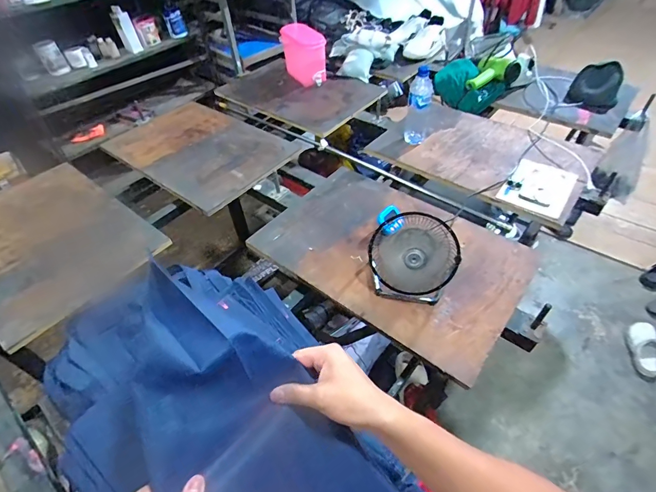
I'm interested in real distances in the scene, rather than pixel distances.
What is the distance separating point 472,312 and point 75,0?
7.923 ft

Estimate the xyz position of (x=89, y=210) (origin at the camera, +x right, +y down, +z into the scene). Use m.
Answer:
(-0.681, -0.101, 1.057)

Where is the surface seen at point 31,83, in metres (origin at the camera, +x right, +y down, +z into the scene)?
(-1.539, -0.843, 1.921)

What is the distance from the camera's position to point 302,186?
124.5 centimetres

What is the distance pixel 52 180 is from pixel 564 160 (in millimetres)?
1593

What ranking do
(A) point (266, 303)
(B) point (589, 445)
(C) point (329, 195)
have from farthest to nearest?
1. (B) point (589, 445)
2. (C) point (329, 195)
3. (A) point (266, 303)

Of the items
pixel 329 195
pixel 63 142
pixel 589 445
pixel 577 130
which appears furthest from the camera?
pixel 63 142

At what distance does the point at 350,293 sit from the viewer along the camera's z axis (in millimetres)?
822

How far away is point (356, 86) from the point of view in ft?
5.020

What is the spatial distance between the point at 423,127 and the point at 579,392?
1299mm

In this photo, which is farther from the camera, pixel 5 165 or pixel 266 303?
pixel 5 165

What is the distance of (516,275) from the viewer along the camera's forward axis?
2.725ft

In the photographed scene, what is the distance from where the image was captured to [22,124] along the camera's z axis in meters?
2.011

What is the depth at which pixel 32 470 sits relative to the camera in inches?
28.04

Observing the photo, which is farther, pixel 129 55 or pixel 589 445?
pixel 129 55

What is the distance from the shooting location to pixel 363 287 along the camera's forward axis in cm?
83.1

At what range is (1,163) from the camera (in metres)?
1.809

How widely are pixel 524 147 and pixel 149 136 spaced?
129.7cm

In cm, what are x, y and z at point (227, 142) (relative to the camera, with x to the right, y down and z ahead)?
(-35.1, -36.1, 129.0)

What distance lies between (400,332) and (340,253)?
244 mm

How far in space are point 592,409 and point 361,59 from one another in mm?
1733

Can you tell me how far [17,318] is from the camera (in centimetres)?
82.1

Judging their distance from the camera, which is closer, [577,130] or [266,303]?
[266,303]
